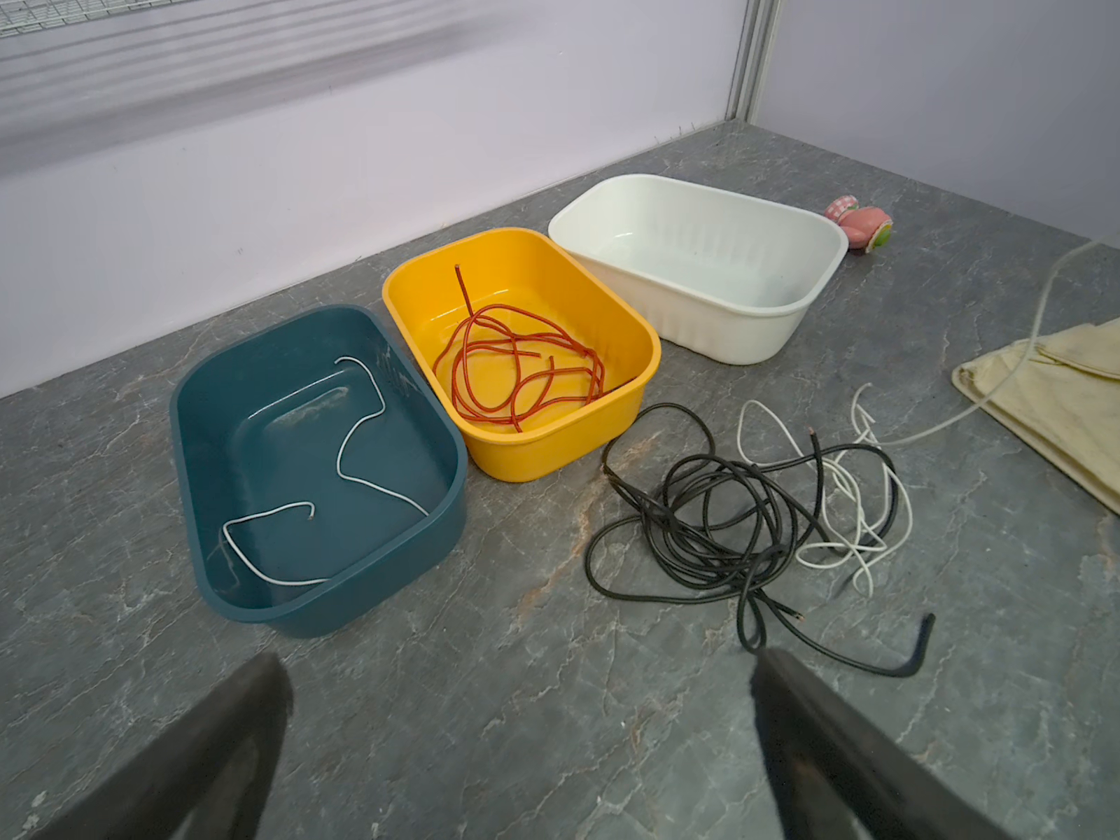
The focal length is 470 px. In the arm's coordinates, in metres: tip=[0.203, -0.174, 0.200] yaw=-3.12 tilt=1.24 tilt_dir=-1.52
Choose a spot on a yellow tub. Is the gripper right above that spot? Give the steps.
Yellow tub: pixel (521, 272)
Spot straight below the gripper: (540, 817)
Gap right in the picture ≈ 0.006 m, after correcting for the viewing angle (in raw pixels, the point is left of the landing spot)
Gap up in the picture ≈ 0.407 m
Picture right, in the arm's axes = (cos(yaw), sin(yaw)) = (cos(-3.12), sin(-3.12)) = (-1.000, -0.022)
Picture up, in the arm's axes = (-sin(yaw), cos(yaw)) = (0.022, -1.000)
Move = gap right × picture right + gap up × picture up = 0.006 × (-1.000, -0.022) + 0.407 × (0.022, -1.000) = (0.003, -0.407) m
New position = tip + move = (0.203, -0.174) + (0.003, -0.407) = (0.206, -0.581) m
Length of the move = √(0.003² + (-0.407)²) = 0.407 m
Lined up (within 0.02 m)? 0.407 ≥ 0.02, so no
